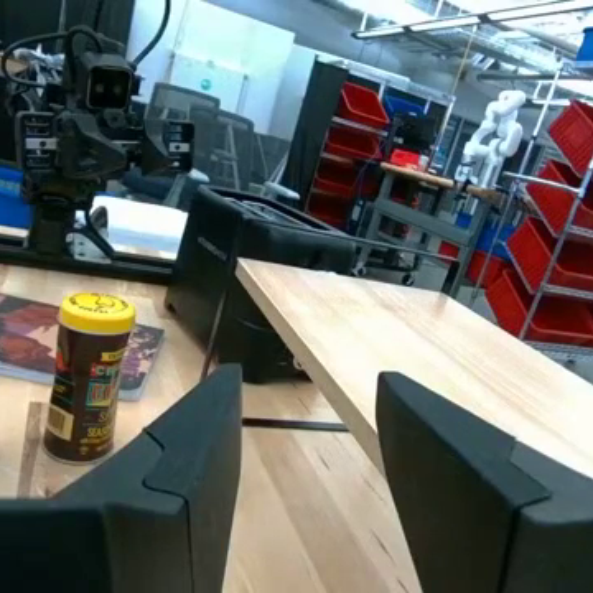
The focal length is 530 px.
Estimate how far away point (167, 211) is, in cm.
198.3
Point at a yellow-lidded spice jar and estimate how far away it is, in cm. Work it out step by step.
Location: (98, 315)
Endpoints: (79, 461), (99, 294)
Span in pixels = √((99 - 79)² + (461 - 294)²) = 168 px
Real span ≈ 11.6 cm
Depth = focal length · real span / span in pixels = 530 · 11.6 / 168 = 36.6 cm
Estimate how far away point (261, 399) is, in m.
0.521
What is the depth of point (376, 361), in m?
0.281
